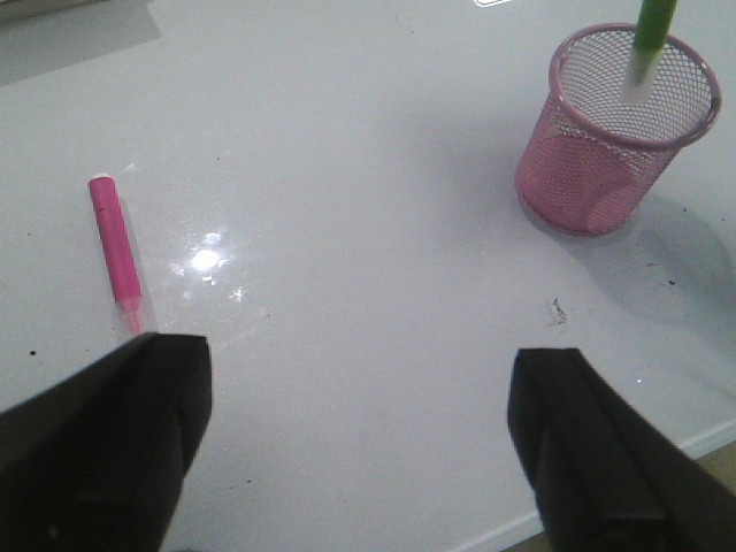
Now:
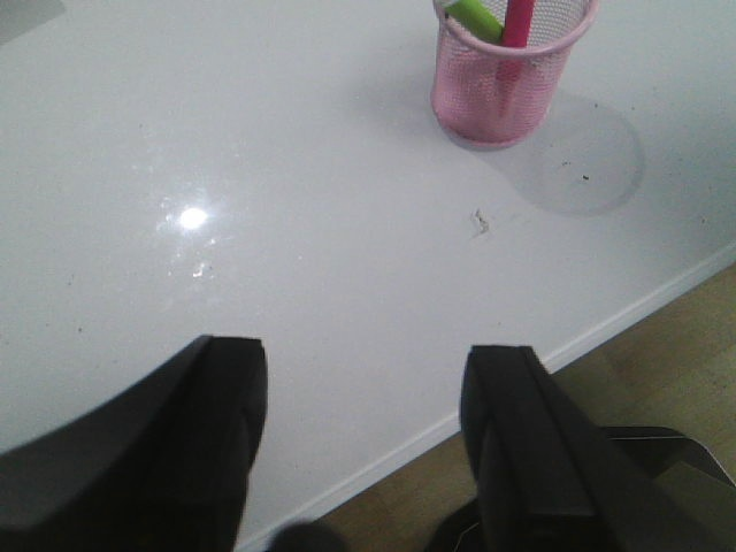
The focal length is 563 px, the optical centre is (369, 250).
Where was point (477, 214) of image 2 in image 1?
[555, 303]
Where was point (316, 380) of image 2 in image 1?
[362, 453]
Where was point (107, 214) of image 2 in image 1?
[168, 239]
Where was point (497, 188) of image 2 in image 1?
[576, 277]
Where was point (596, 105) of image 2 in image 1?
[685, 210]
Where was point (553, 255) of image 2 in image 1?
[632, 359]
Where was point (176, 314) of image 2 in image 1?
[222, 355]
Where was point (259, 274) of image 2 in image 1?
[315, 327]
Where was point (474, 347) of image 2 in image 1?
on the gripper
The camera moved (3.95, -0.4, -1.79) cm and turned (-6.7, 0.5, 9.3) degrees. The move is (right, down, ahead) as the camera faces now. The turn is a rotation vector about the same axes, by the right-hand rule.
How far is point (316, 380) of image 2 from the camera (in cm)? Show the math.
Same point in image 1: (362, 453)
Lens distortion: small
With the camera's turn undone = (362, 453) rotated by (6.7, -0.5, -9.3) degrees = (384, 380)
Parallax in x = 384 - 316 = 68 px
Pixels from centre = 384 - 369 = 15 px
Depth = (focal length * move right - pixels from centre * move ahead) / parallax = (563 * 3.95 - 15 * (-1.79)) / 68 = (2223.85 - (-26.85)) / 68 = 2250.7 / 68 = 33.1 cm
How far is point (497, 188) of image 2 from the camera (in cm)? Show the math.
Same point in image 1: (576, 277)
Lens distortion: small
With the camera's turn undone = (576, 277) rotated by (6.7, -0.5, -9.3) degrees = (568, 178)
Parallax in x = 568 - 497 = 71 px
Pixels from centre = 568 - 369 = 199 px
Depth = (focal length * move right - pixels from centre * move ahead) / parallax = (563 * 3.95 - 199 * (-1.79)) / 71 = (2223.85 - (-356.21)) / 71 = 2580.06 / 71 = 36.3 cm
